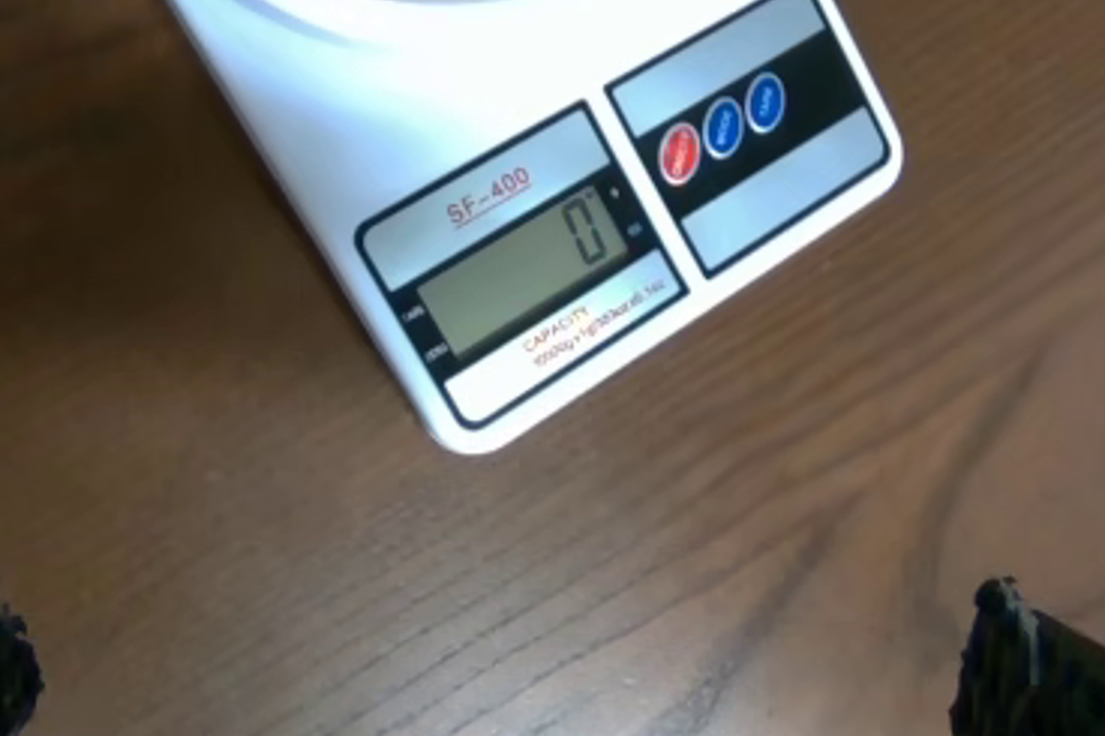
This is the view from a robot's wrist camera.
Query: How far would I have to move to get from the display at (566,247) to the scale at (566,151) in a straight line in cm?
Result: 2
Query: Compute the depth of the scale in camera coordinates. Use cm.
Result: 24
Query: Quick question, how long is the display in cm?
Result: 5
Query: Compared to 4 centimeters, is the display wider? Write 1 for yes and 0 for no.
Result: 0
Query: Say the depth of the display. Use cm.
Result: 24
